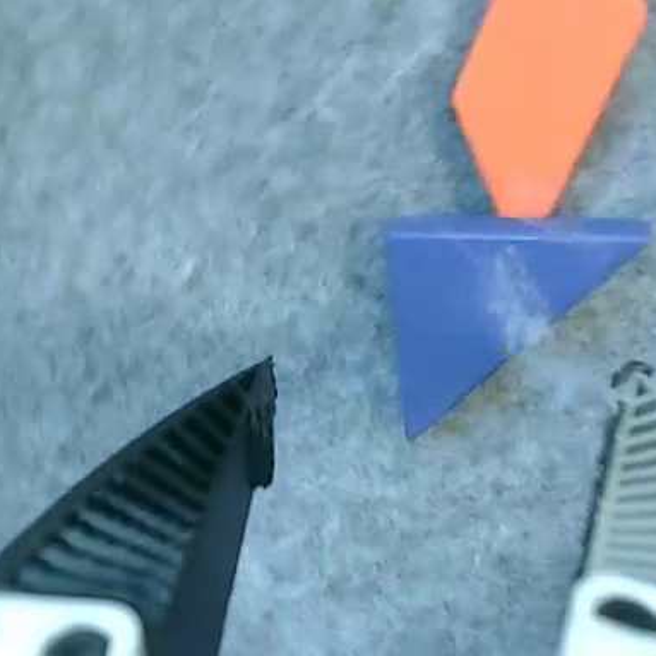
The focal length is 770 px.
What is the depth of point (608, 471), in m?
0.09
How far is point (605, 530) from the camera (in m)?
0.08
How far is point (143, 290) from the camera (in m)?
0.17
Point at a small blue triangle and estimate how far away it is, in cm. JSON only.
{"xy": [477, 283], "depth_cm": 14.0}
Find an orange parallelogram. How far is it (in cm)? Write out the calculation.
Pixel: (564, 21)
Edges: (490, 1), (625, 59)
Size in pixels = sqrt((625 - 490)**2 + (59 - 1)**2) = 147 px
Real size ~ 2.5 cm
Distance = focal length * real size / size in pixels = 770 * 2.5 / 147 = 13.1 cm
